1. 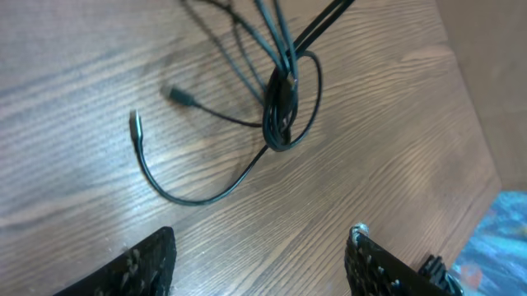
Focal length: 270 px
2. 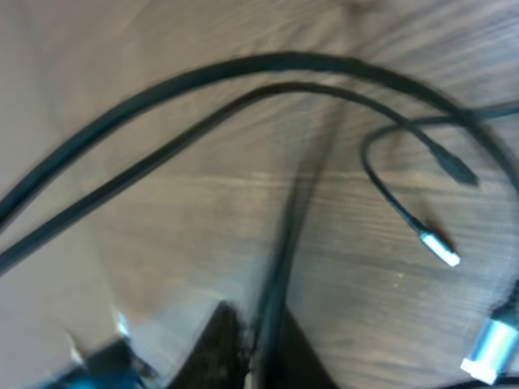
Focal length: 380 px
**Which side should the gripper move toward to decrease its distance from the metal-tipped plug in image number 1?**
Left

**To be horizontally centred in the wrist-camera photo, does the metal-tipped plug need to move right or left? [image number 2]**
Left

